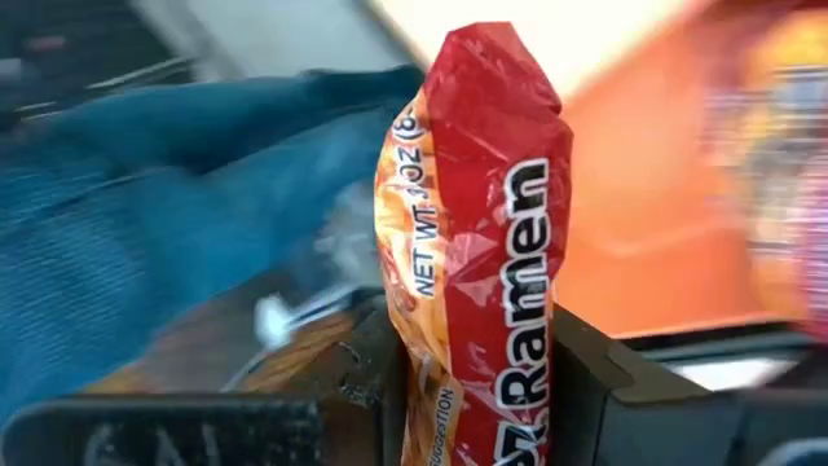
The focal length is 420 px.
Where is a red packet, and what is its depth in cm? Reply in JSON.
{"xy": [479, 247], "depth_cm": 6.3}
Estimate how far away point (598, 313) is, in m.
0.262
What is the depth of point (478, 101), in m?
0.065
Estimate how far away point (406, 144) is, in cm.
6.6
